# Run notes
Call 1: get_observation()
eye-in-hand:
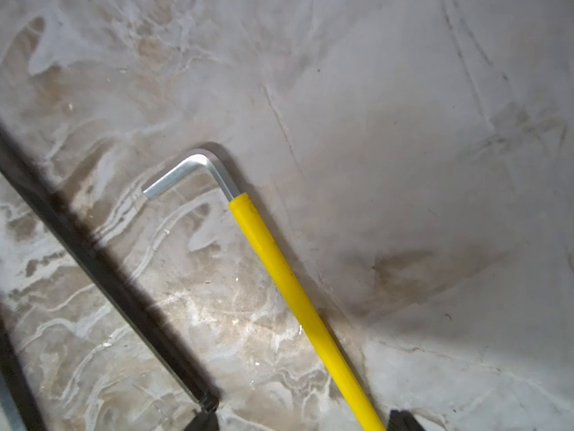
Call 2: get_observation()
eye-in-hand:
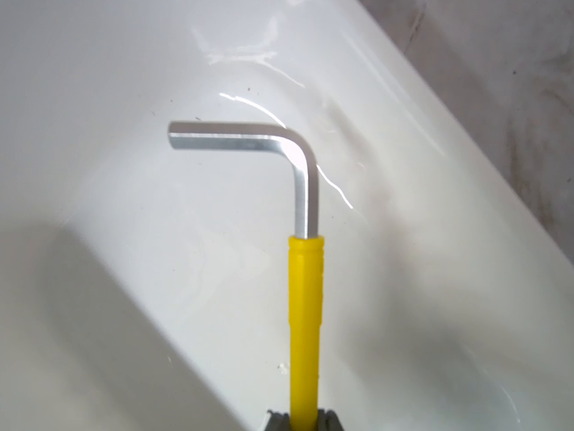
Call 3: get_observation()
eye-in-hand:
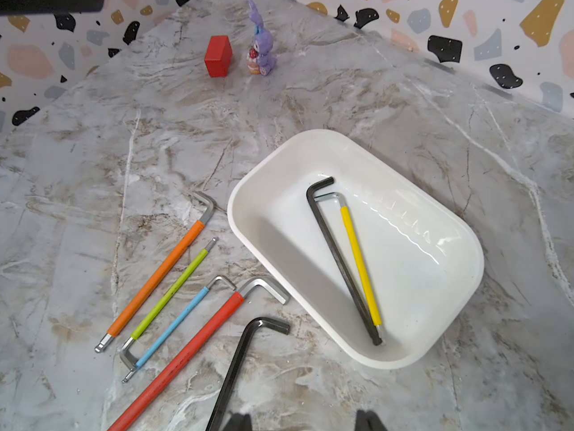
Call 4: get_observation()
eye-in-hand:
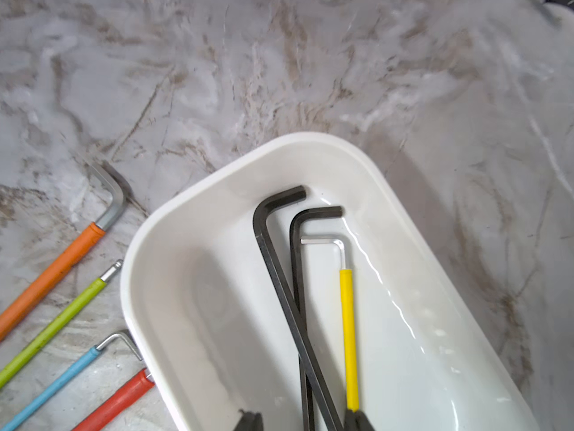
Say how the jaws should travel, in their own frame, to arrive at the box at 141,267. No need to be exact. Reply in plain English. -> Relative to the gripper's fingertips, the box at 141,267 is positioned 95 mm left, 5 mm up and 89 mm forward.
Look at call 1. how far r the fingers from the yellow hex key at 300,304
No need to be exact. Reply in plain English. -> The gap from the gripper tips to the yellow hex key at 300,304 is around 49 mm.
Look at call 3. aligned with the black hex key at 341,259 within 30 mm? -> No.
